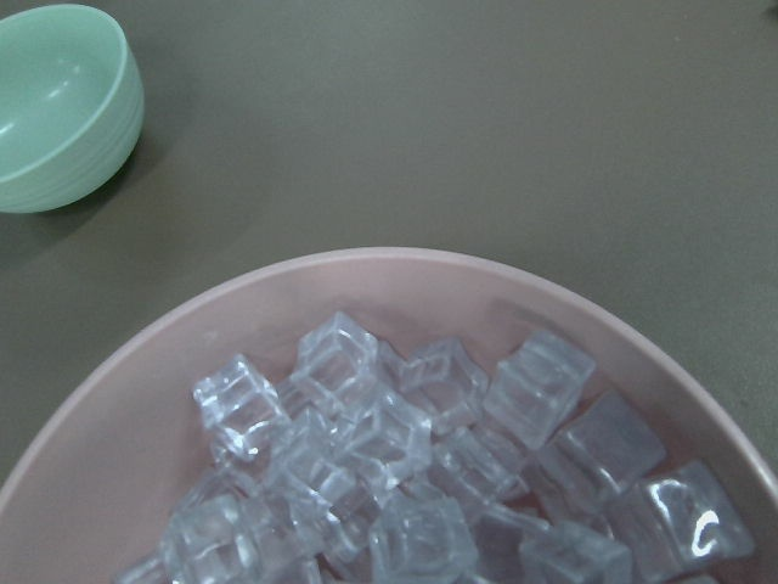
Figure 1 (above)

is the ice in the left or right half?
right

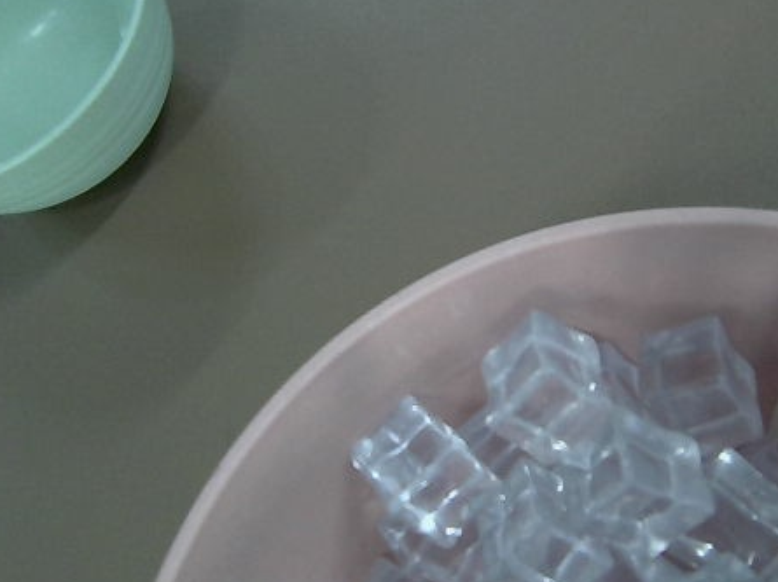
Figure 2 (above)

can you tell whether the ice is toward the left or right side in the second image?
right

